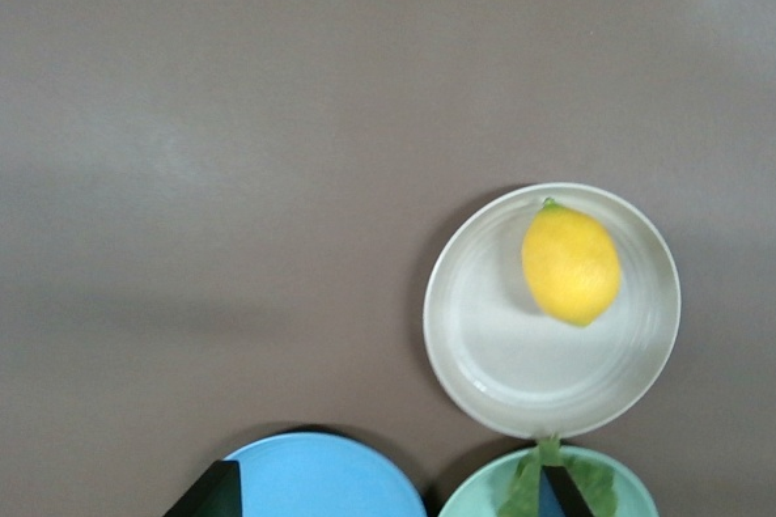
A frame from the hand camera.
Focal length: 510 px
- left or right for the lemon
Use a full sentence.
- From the hand's current position, the lemon is to the right.
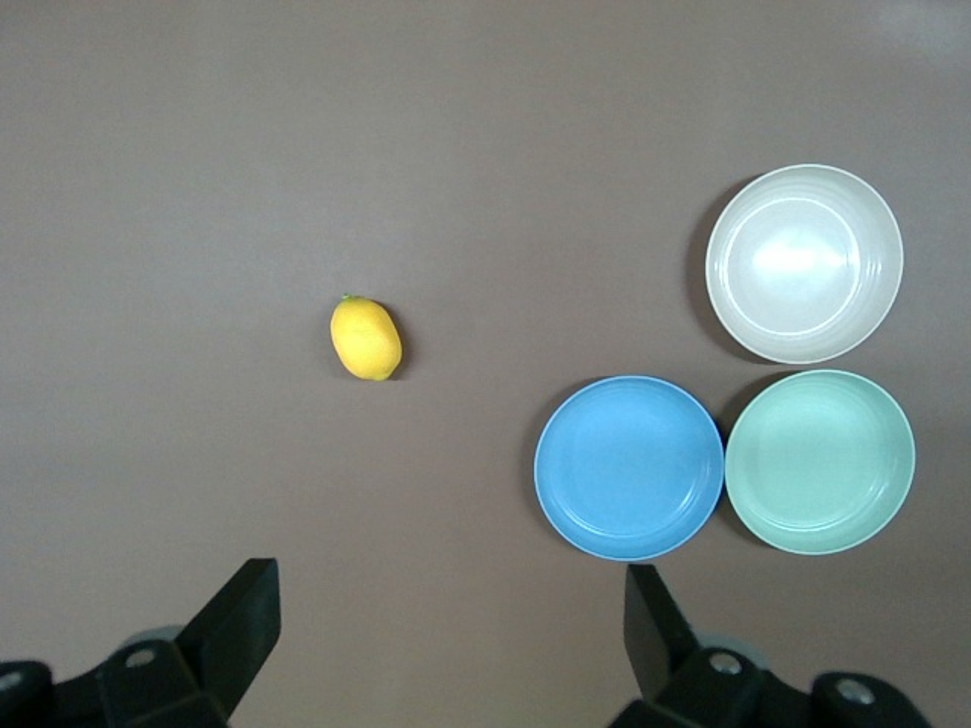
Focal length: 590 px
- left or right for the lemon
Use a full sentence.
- From the hand's current position, the lemon is to the left.
